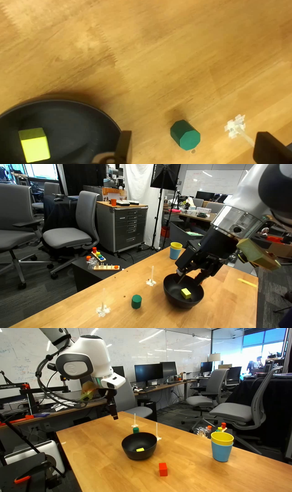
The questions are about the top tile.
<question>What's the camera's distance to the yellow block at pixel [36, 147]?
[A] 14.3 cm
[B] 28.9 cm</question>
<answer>[B]</answer>
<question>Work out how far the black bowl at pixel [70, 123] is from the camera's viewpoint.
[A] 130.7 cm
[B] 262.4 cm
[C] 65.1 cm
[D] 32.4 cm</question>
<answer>[D]</answer>
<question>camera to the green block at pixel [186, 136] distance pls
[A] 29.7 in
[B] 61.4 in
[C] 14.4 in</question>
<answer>[C]</answer>
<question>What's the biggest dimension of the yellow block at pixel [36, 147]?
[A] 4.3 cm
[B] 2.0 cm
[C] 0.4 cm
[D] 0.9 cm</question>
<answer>[A]</answer>
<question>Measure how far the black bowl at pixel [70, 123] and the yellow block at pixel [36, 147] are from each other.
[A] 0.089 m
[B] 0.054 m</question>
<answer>[B]</answer>
